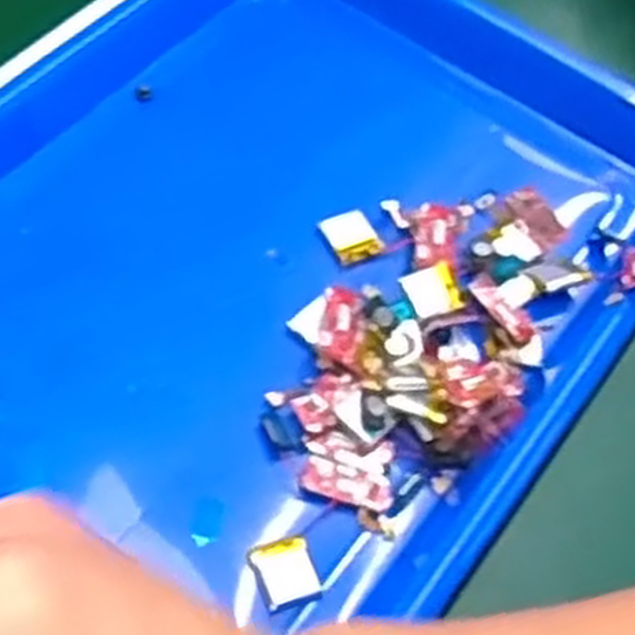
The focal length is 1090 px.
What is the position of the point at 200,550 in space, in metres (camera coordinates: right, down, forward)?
(-0.038, 0.077, 0.356)

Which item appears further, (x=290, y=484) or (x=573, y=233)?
(x=573, y=233)

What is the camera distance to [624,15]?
1.899 ft

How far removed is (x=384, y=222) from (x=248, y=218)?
0.055m

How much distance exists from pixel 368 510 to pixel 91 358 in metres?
0.114

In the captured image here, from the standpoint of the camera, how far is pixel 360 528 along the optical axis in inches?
14.58

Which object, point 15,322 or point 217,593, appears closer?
point 217,593

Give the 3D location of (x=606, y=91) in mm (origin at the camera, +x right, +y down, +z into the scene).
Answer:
(125, -98, 485)

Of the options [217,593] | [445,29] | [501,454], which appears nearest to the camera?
[217,593]

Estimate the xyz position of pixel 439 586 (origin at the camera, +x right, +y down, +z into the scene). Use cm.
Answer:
(3.8, 8.5, 35.0)

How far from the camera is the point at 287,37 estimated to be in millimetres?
503

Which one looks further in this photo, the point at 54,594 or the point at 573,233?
the point at 573,233

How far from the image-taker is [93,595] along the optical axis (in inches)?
7.10

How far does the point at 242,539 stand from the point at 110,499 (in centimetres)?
4.6

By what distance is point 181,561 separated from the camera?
35.1 centimetres

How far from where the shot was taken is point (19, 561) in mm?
177

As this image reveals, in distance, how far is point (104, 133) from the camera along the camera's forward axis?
45.4 cm

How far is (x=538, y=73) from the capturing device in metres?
0.497

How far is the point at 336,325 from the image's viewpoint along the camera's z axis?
0.402 meters

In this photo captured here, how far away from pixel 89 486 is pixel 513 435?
147mm

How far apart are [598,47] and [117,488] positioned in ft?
1.170

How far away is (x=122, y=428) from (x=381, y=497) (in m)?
0.094

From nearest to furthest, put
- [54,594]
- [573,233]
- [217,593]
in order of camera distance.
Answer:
[54,594] → [217,593] → [573,233]
